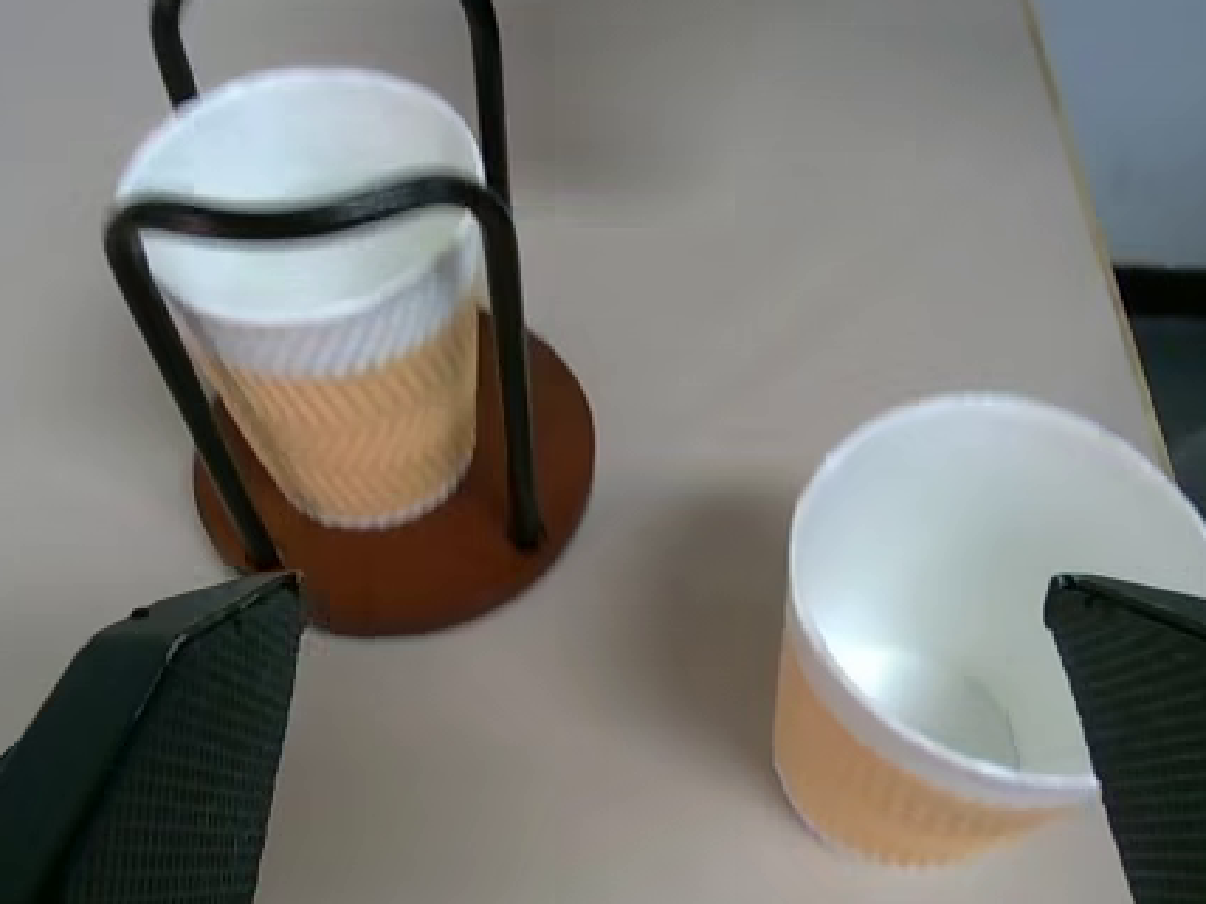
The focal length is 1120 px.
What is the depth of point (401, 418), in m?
0.237
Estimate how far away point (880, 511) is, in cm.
21.4
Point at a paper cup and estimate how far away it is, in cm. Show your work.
Location: (914, 505)
Edges: (815, 830), (1101, 428)
Span in pixels = √((1101 − 815)² + (830 − 428)²) = 493 px
Actual span ≈ 9.6 cm
Distance from the camera = focal length × actual span / span in pixels = 1120 × 9.6 / 493 = 21.8 cm
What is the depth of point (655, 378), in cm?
30.9
